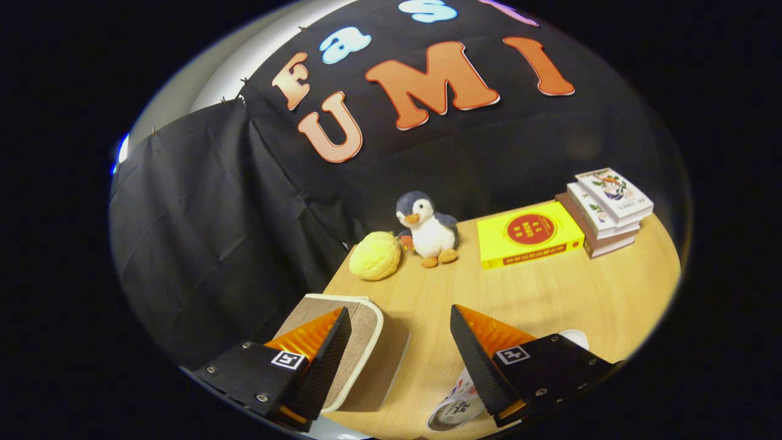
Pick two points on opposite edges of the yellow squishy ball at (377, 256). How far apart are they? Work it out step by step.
Actual span ≈ 14.8 cm
Opposite edges: (350, 256), (401, 256)
Apparent span = 401 - 350 = 51 px
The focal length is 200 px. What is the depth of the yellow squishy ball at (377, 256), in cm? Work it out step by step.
Depth = focal length * actual span / apparent span = 200 * 14.8 / 51 = 58.0 cm
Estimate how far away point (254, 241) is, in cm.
81.7
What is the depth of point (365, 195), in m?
0.89
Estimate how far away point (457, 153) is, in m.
0.61
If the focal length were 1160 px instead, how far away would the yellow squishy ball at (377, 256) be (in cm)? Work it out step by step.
Depth = focal length * actual span / apparent span = 1160 * 14.8 / 51 = 336.6 cm
